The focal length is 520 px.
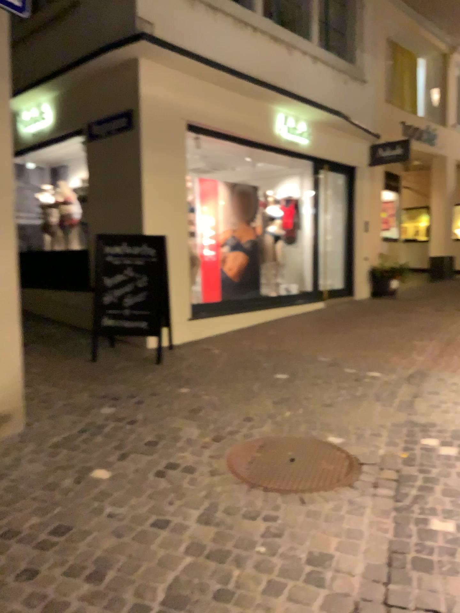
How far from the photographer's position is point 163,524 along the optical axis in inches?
88.9

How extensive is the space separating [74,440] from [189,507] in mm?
1061

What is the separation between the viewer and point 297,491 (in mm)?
2555

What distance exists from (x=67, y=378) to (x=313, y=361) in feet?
7.32

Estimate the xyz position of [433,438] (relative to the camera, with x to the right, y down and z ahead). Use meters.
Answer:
(1.23, 0.83, 3.12)

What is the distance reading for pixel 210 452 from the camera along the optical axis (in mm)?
2998

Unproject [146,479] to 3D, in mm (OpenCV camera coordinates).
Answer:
(-428, 925, 2668)

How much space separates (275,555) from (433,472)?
110cm

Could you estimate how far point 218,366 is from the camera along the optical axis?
186 inches

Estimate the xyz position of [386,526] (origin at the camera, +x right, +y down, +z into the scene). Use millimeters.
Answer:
(674, 977, 2223)

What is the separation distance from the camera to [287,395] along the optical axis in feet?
13.1

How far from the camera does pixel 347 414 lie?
3.59m

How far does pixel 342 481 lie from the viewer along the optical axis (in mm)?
2646

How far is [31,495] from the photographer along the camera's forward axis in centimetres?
252

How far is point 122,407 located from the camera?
12.1 feet

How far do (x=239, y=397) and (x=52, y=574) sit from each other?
2.15 metres

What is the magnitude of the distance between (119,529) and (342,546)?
3.08 ft
